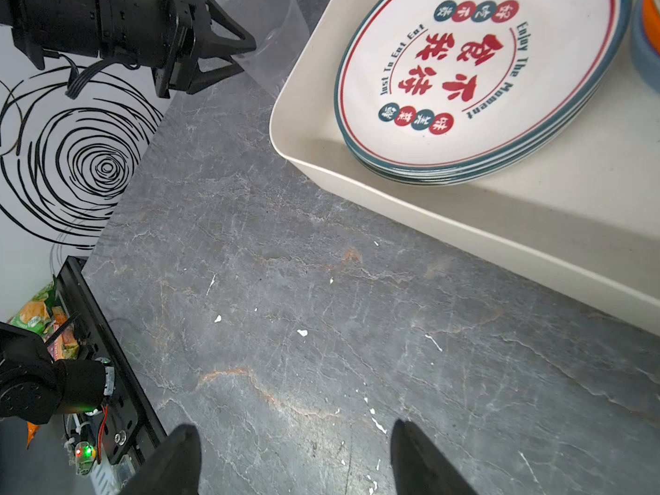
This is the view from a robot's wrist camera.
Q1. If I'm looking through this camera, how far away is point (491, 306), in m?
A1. 0.238

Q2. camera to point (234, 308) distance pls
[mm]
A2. 345

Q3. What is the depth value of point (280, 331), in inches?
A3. 12.2

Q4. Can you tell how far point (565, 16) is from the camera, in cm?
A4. 24.3

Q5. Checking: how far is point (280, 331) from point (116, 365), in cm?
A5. 27.5

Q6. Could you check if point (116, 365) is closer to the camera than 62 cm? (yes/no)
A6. yes

